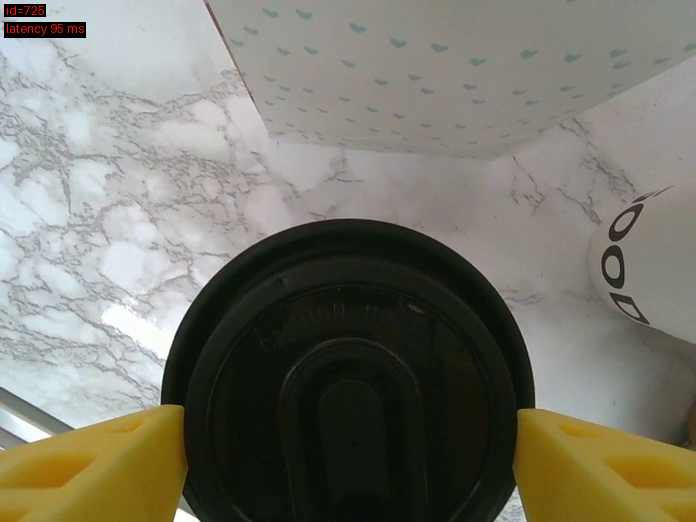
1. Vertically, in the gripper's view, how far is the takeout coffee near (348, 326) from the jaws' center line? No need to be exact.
Up 2 centimetres.
